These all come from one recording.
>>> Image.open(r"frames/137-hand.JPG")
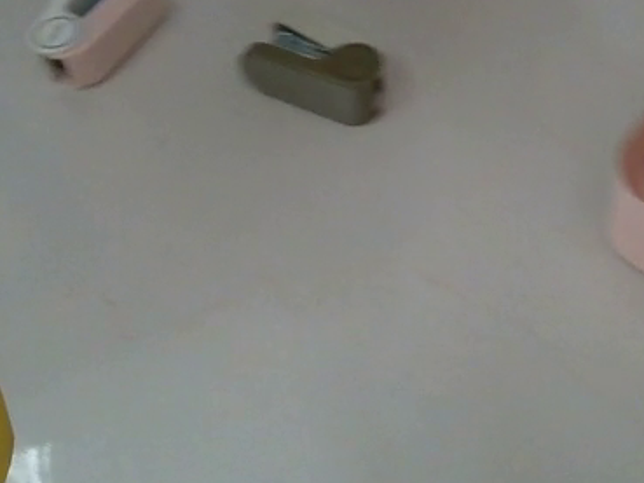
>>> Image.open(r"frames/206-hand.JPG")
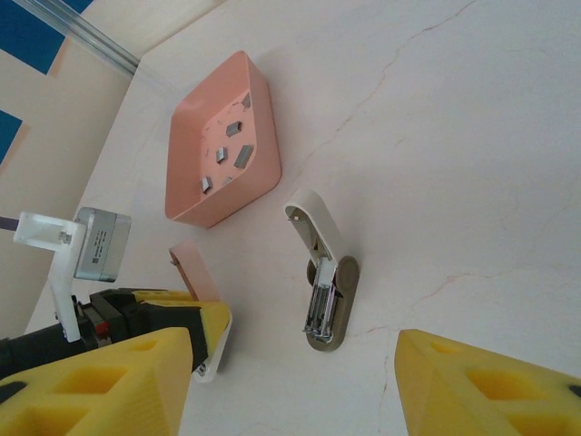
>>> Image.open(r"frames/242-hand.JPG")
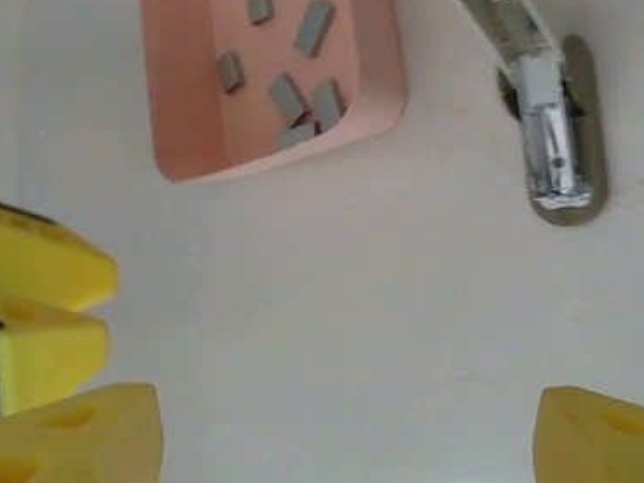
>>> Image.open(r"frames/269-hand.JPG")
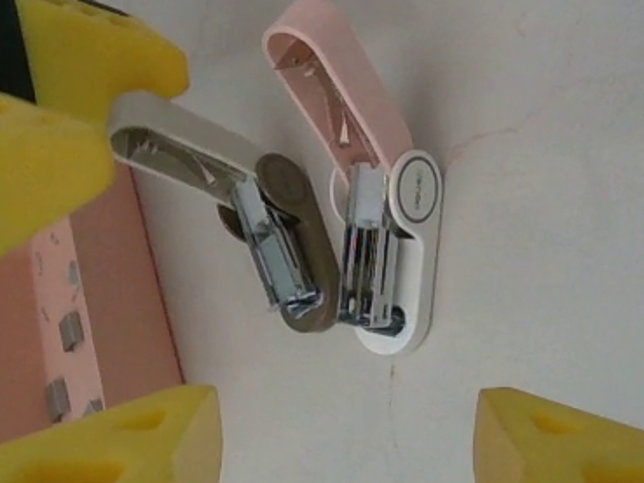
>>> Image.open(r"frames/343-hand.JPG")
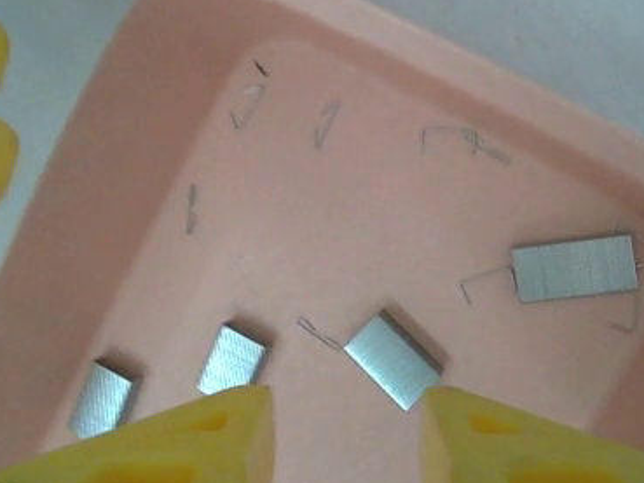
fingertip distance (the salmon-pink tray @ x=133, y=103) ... 84mm
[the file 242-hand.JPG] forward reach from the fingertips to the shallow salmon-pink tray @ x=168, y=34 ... 286mm
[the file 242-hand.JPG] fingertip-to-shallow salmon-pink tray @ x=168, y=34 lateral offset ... left 94mm
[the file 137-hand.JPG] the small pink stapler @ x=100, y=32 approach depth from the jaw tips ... 245mm
